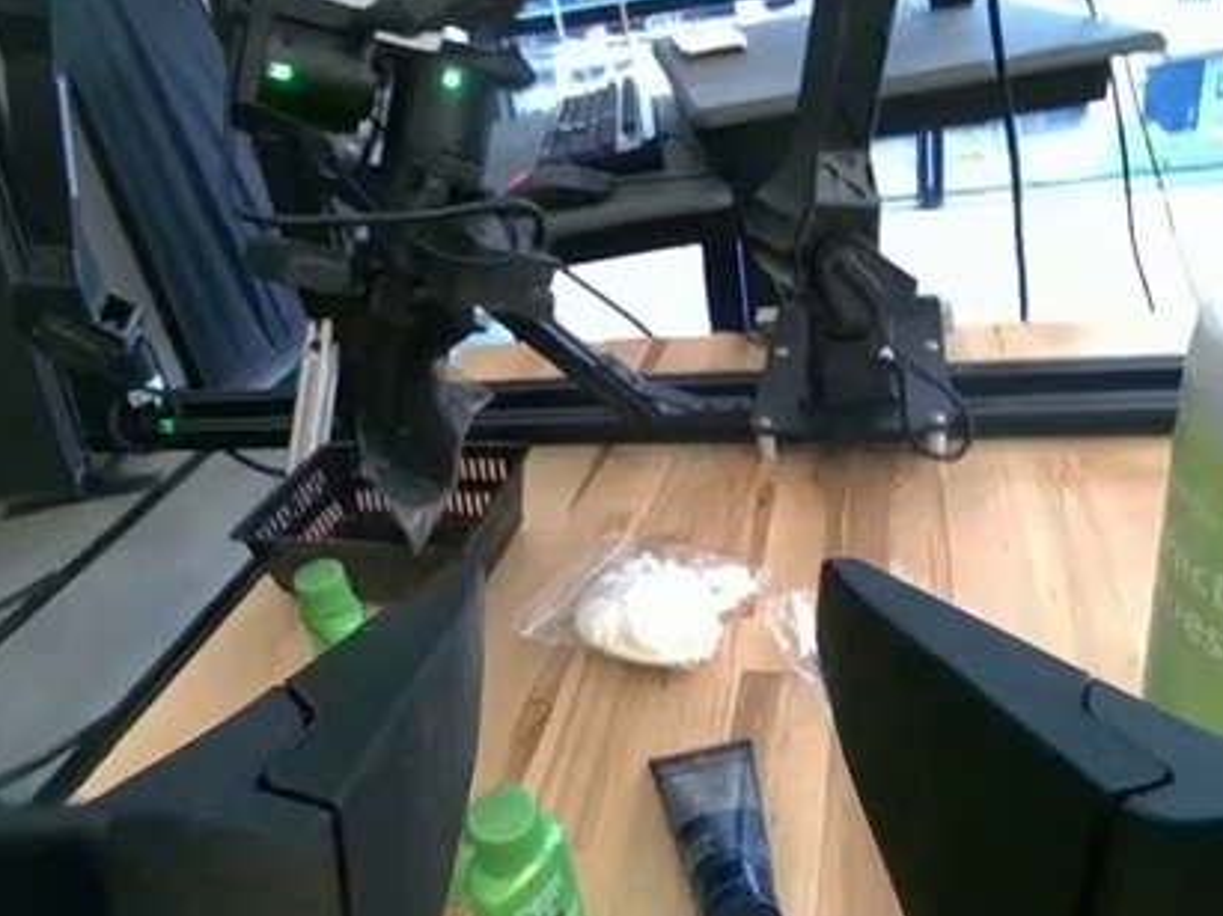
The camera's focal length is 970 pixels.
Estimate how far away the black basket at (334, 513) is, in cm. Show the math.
Actual size ≈ 16.3 cm
Opposite edges: (245, 521), (519, 526)
Size in pixels = √((519 - 245)² + (526 - 521)²) = 274 px
Depth = focal length × actual size / size in pixels = 970 × 16.3 / 274 = 57.7 cm
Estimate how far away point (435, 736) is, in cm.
8.1
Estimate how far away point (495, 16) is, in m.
0.487
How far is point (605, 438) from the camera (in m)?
0.689
